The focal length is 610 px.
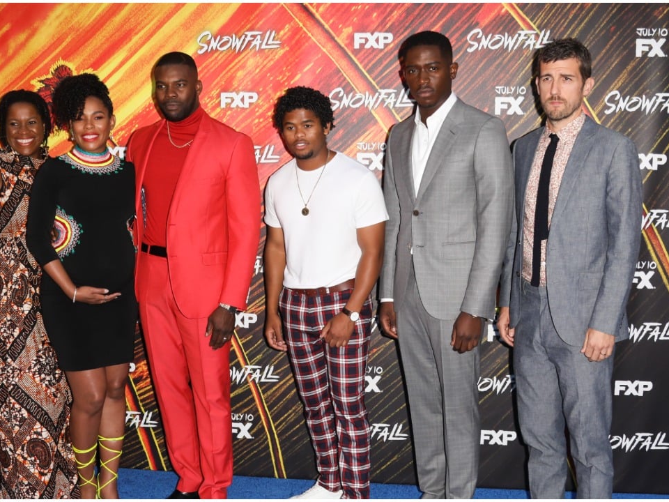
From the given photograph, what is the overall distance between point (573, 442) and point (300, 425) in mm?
1544

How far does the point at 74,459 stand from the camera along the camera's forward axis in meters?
2.81

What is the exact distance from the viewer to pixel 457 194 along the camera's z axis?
8.31ft

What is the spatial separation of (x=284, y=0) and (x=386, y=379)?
215 cm

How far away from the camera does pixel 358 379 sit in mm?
2764

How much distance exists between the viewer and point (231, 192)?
2736 millimetres

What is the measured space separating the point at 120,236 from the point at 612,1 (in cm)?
268

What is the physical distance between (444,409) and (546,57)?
4.91ft

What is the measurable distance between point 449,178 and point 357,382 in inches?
38.8

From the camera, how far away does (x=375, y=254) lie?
8.78ft

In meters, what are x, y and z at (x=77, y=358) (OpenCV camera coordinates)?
(-1.09, 0.45, 2.56)

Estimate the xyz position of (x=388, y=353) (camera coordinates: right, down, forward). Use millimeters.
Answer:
(301, 573, 3456)

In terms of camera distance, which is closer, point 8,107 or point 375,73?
point 8,107

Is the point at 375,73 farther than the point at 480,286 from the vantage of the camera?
Yes

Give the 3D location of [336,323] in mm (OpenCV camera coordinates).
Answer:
(6, 315, 2657)

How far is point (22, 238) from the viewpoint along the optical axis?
2621 millimetres

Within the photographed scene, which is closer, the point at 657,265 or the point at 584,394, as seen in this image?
the point at 584,394

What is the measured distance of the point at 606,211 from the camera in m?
2.38

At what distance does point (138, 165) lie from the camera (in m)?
2.82

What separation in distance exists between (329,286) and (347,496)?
3.30 feet

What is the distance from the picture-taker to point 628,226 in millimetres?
2314
